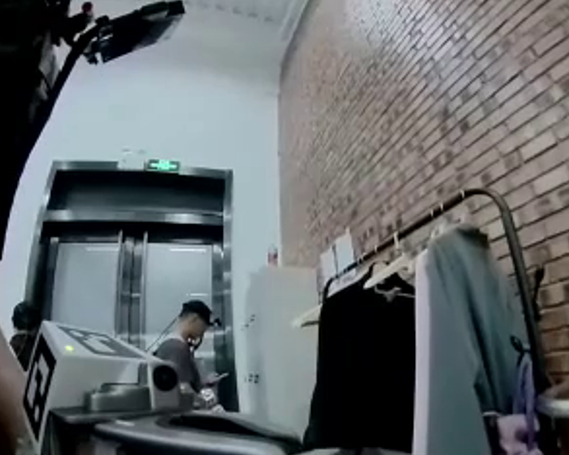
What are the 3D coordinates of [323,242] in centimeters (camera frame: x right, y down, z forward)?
(26.8, 9.7, 207.4)

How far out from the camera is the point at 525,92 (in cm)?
71.2

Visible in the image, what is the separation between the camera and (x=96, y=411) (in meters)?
0.137

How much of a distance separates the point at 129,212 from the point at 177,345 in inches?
70.01

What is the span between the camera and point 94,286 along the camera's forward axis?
272.6 centimetres

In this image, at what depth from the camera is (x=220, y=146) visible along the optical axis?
135.96 inches

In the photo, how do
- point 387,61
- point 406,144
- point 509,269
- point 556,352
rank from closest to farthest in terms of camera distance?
point 556,352 < point 509,269 < point 406,144 < point 387,61

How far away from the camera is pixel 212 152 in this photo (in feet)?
11.135

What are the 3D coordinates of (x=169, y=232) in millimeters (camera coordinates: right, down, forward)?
(-1184, 21, 3112)

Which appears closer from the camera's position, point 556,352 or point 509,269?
point 556,352

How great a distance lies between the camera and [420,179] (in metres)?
1.154

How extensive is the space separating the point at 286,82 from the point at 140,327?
3247 mm

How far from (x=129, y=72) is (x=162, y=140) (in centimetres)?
127.3

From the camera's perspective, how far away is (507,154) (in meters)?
0.757

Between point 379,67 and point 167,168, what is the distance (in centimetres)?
234.7

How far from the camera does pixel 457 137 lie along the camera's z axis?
0.979m

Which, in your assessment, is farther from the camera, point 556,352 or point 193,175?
point 193,175

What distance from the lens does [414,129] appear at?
1.236 m

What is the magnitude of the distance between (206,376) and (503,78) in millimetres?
2941

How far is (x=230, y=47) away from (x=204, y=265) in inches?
123.99

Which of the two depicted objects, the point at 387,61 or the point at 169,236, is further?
the point at 169,236

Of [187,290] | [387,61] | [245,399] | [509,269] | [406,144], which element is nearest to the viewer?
[509,269]

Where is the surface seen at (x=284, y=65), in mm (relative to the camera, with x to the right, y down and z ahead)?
(-74, -2253, 4093)
